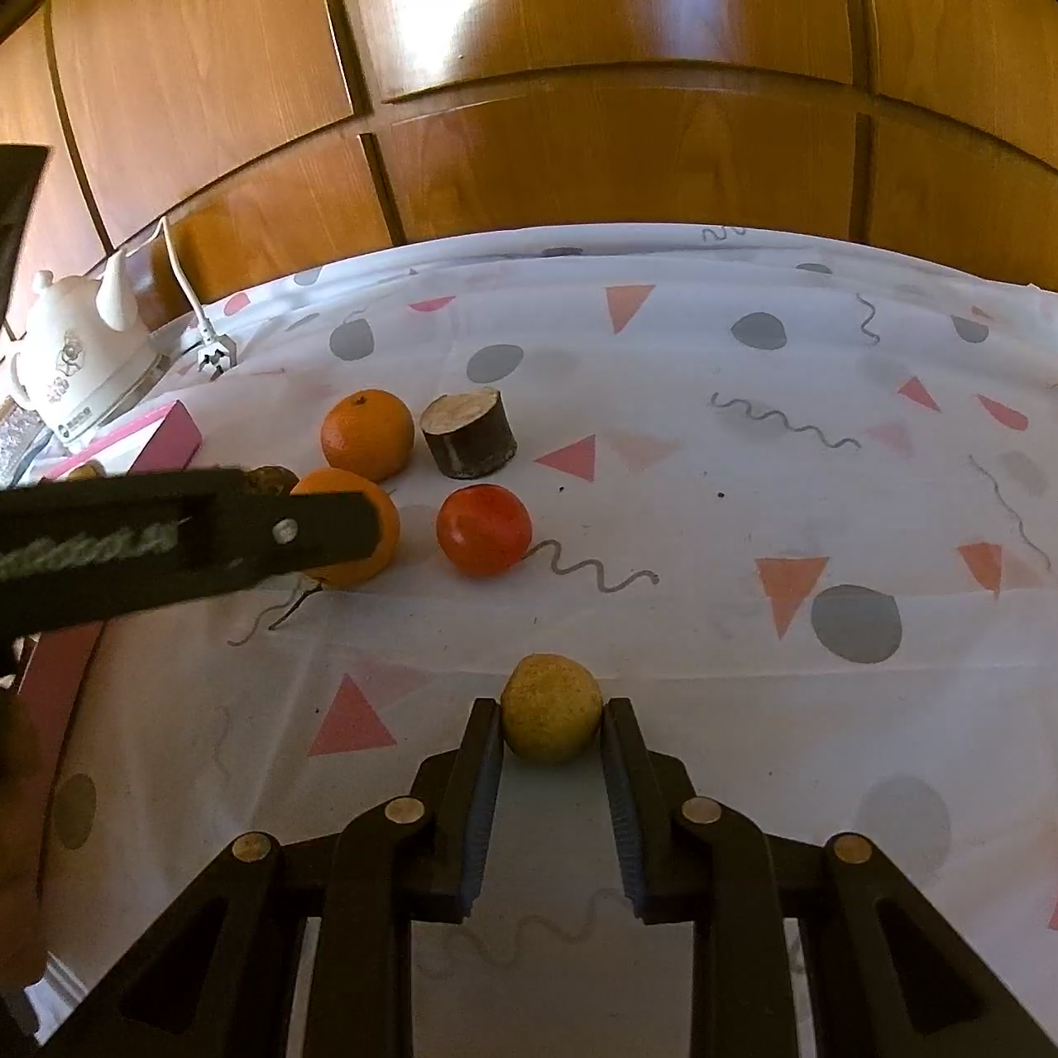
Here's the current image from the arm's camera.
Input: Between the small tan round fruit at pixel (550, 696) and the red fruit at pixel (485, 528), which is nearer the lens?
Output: small tan round fruit
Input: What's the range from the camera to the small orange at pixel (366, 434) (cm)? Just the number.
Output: 18.1
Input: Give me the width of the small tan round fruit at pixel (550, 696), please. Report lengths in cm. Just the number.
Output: 2.2
